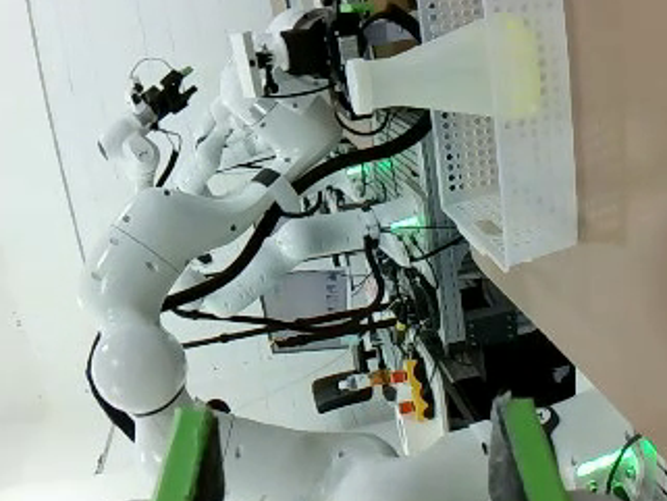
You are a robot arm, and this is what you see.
Between point column 587, row 36 and point column 329, row 364, the one that comes first in depth is point column 587, row 36.
The distance of point column 443, row 308 from point column 587, row 36 is about 1.51 m.
Relative to the camera, point column 443, row 308 sits at a depth of 2.02 m.
Measured from the camera, the farther of point column 215, row 7 and point column 431, row 233 is point column 215, row 7.
Between point column 512, row 462 and point column 518, row 57, the more distant from the lens is point column 518, row 57.
